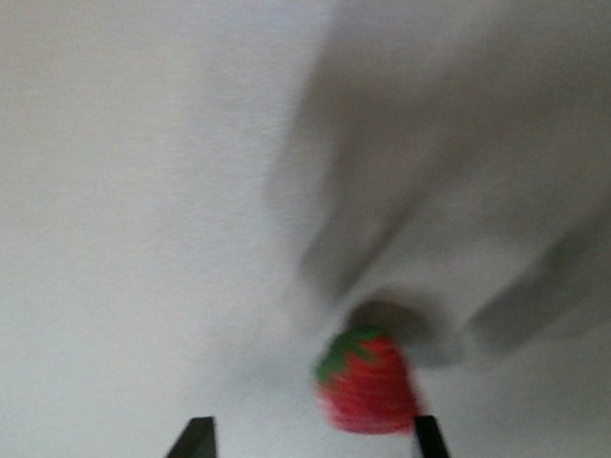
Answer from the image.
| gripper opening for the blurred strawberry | 1.2 inches |
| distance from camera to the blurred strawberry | 6.2 inches |
